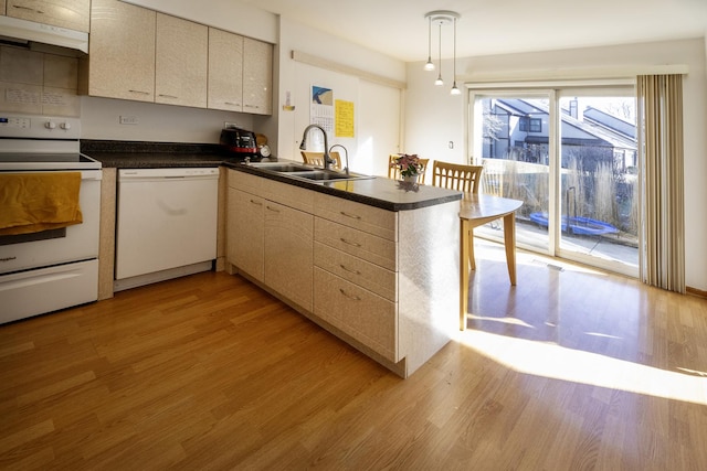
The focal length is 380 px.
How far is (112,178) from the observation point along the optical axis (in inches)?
97.9

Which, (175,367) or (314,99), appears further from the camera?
(314,99)

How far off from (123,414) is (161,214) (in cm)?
155

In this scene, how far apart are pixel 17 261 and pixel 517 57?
464cm

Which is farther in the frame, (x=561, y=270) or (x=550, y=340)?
(x=561, y=270)

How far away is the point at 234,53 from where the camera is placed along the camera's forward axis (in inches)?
127

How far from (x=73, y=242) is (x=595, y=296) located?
144 inches

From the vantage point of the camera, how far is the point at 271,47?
351cm

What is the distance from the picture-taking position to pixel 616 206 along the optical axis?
372 cm

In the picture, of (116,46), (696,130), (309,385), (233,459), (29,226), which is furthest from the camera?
(696,130)

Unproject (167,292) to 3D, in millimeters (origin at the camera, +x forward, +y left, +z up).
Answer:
(2736, 1326, -409)

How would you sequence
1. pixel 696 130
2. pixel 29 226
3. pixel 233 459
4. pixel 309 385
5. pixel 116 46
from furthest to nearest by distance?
pixel 696 130 > pixel 116 46 > pixel 29 226 > pixel 309 385 > pixel 233 459

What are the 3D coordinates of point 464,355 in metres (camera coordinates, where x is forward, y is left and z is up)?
(2.04, -0.59, -0.64)

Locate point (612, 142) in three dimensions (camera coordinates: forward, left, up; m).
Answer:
(3.66, -2.47, 0.89)

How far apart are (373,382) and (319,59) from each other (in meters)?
3.19

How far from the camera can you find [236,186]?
2924mm

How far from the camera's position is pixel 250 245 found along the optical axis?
9.16 ft

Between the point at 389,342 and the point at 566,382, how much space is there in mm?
876

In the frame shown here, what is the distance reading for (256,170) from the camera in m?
2.62

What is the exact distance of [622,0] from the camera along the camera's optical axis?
2.59 m

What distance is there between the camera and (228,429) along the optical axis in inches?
57.5

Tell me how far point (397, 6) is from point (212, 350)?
9.27 ft
